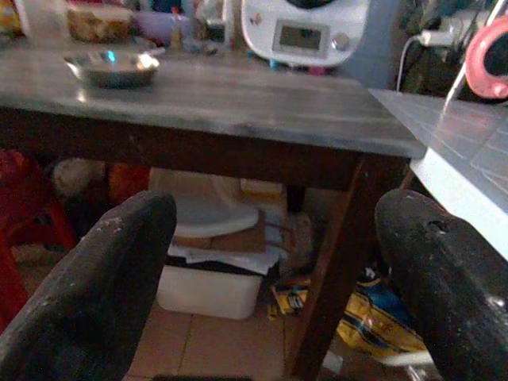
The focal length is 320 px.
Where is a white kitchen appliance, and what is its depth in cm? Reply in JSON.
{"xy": [294, 32], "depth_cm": 71.3}
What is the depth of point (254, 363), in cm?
88.0
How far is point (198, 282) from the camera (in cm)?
86.8
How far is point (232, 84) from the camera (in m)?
0.545
